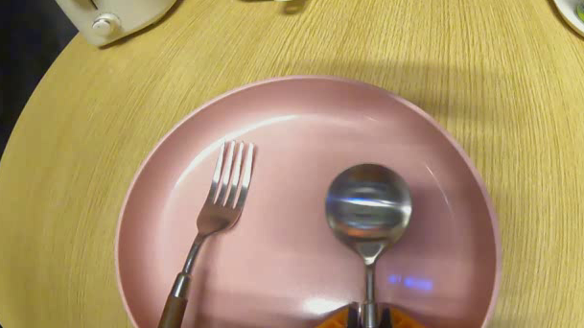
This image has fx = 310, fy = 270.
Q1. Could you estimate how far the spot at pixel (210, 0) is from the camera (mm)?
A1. Around 314 mm.

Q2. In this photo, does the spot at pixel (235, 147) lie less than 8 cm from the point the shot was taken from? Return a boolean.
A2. False

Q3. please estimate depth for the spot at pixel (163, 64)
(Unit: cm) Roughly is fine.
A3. Around 27 cm.

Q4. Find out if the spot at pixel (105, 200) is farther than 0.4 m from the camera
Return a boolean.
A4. False

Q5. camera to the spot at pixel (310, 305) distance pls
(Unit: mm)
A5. Around 150 mm.

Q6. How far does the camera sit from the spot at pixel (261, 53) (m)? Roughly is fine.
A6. Around 0.25 m.

